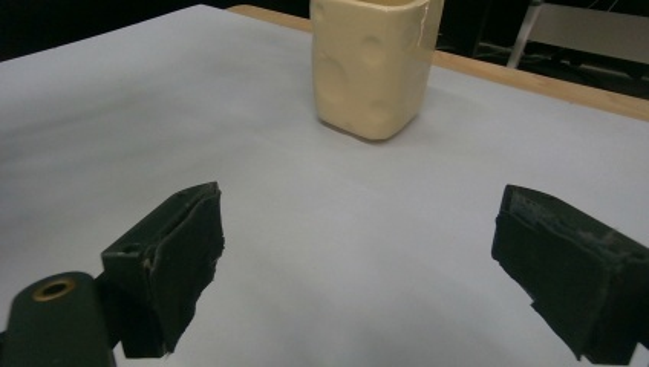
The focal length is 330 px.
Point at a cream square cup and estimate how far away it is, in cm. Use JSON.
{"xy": [375, 34], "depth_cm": 22.4}
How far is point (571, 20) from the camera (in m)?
1.31
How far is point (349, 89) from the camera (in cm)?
26.3
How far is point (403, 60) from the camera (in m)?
0.24
